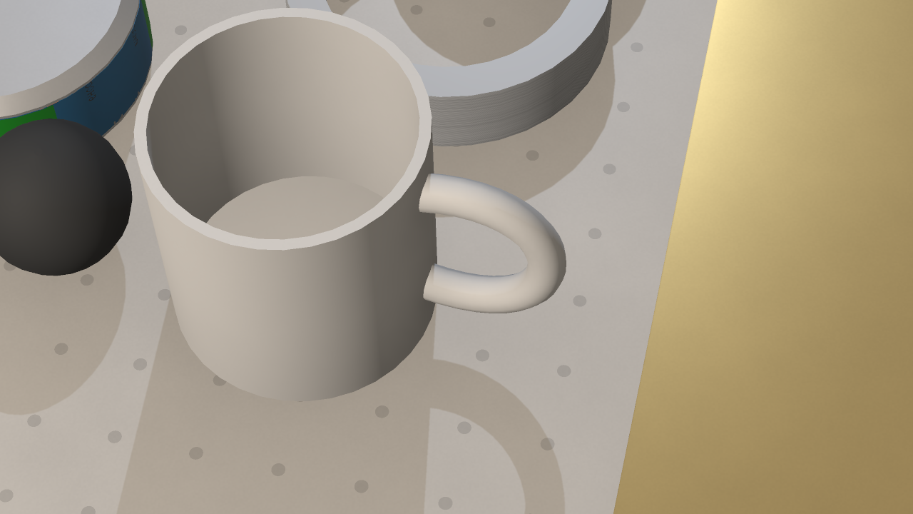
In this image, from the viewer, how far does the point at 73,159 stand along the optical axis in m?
0.544

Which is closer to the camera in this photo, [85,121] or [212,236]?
[212,236]

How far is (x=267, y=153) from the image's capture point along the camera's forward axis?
572 millimetres

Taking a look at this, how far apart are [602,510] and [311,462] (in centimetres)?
7.7

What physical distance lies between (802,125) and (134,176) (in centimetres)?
19.4

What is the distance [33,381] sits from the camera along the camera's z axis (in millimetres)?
555

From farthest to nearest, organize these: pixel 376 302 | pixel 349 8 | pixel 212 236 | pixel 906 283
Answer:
pixel 349 8
pixel 906 283
pixel 376 302
pixel 212 236

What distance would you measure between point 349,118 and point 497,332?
0.071m

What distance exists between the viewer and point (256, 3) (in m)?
0.623

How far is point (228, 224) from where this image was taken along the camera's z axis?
57.6 cm

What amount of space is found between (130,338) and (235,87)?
7.6 centimetres

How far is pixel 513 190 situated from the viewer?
586 millimetres

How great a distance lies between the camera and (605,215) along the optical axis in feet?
1.906

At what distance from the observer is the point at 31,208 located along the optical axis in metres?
0.540

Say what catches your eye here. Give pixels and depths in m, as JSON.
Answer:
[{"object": "ball", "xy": [60, 197], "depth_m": 0.540}]

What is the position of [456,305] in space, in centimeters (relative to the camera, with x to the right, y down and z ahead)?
(0.0, 1.3, 54.4)

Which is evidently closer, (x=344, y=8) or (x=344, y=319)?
(x=344, y=319)

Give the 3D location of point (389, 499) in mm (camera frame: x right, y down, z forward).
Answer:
(-18, 63, 535)
